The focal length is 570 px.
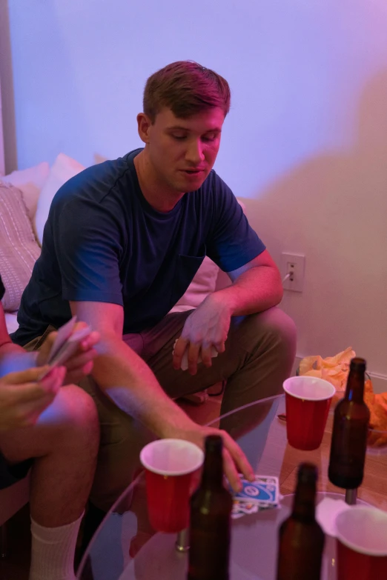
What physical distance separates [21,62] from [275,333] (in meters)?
2.08

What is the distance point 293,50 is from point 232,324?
45.0 inches

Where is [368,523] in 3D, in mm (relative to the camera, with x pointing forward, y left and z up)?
(655, -202, -269)

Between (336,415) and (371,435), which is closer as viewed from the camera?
(336,415)

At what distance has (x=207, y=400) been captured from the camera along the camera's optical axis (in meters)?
2.36

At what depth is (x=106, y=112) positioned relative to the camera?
8.66ft

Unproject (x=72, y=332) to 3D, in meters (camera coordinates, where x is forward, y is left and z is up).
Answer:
(0.87, 0.19, -0.07)

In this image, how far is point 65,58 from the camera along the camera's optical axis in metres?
2.70

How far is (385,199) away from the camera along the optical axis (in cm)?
211

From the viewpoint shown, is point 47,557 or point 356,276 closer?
point 47,557

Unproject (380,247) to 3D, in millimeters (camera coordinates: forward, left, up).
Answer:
(2148, -708, 163)

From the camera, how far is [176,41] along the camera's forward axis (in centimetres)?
237

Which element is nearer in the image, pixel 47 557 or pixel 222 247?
pixel 47 557

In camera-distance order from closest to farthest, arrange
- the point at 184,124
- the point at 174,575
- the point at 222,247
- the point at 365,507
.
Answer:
the point at 365,507
the point at 174,575
the point at 184,124
the point at 222,247

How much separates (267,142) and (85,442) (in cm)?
151

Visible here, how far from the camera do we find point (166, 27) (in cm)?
238

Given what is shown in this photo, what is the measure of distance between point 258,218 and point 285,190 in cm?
17

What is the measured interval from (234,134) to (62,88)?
962 millimetres

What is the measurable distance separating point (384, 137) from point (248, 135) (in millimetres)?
535

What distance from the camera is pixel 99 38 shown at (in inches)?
101

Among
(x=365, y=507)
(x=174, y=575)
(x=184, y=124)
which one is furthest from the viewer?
(x=184, y=124)

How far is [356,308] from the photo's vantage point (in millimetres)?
2242

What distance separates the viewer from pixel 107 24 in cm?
252
